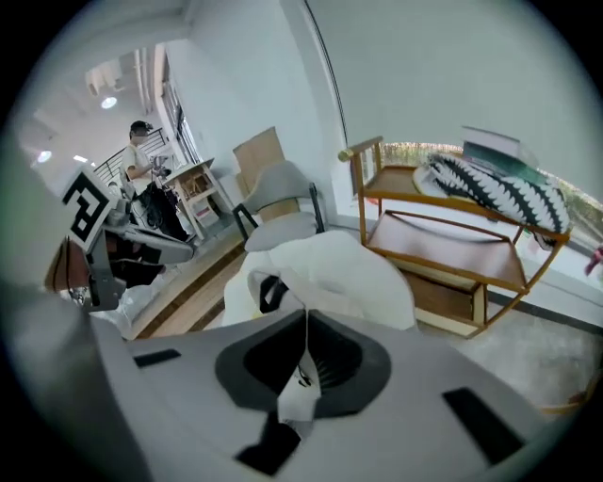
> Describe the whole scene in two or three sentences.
The photo shows an indoor room with pale walls, seen through a round fisheye lens with a gripper in the foreground. A grey chair with dark arms stands near the middle, and a wooden cart holding a black and white patterned item is on the right. On the left, a person in a dark cap stands near a wooden table, and a black and white square marker is closer to the camera.
> Let me know the depth of the spot at pixel column 321, row 256. (in m)
0.587
> Depth-wise, the seat near column 358, row 267 or the spot at pixel column 339, row 158: which comes first?
spot at pixel column 339, row 158
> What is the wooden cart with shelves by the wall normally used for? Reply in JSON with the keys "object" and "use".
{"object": "wooden cart with shelves", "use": "holding, storing and moving items"}
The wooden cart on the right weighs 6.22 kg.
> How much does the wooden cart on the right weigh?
The wooden cart weighs 6.22 kg.
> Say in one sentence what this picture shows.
A wide-angle view over a gripper shows a room with a grey chair, a wooden shelf cart and a person standing in the background.
